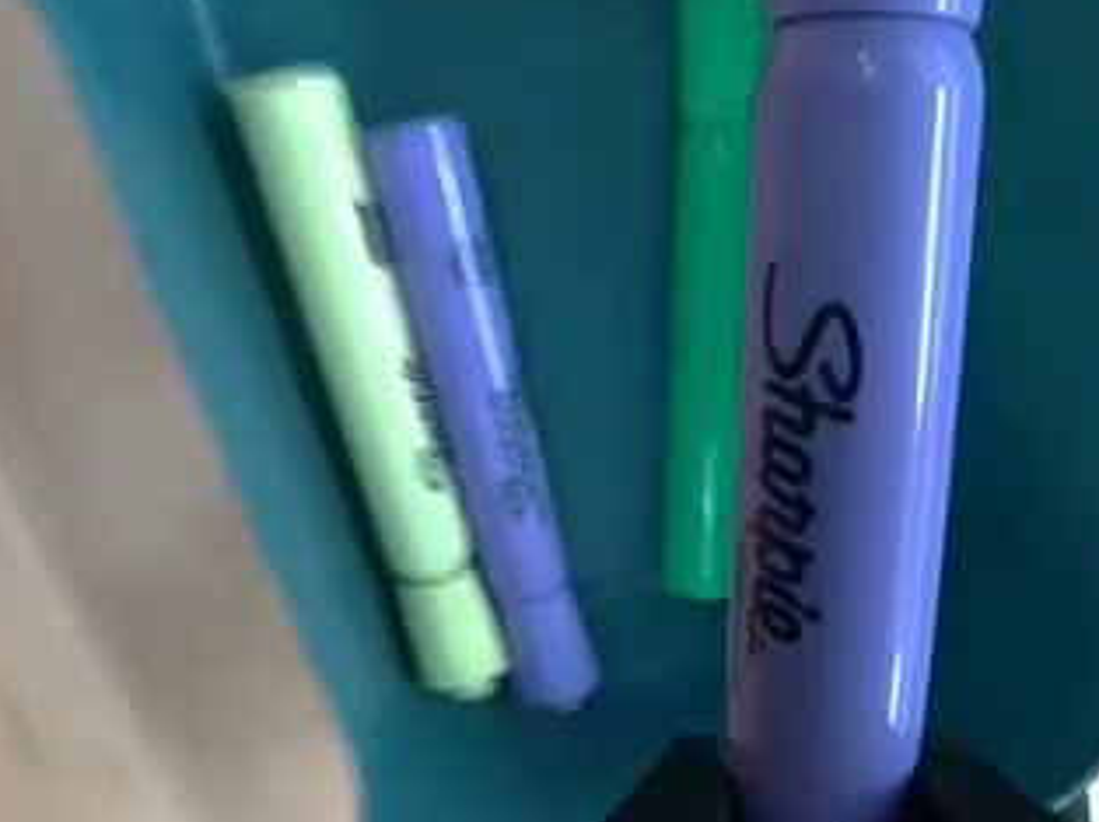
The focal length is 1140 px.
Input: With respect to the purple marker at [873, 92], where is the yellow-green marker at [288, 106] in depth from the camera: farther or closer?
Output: farther
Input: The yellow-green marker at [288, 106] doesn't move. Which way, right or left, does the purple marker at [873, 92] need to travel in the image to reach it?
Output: left
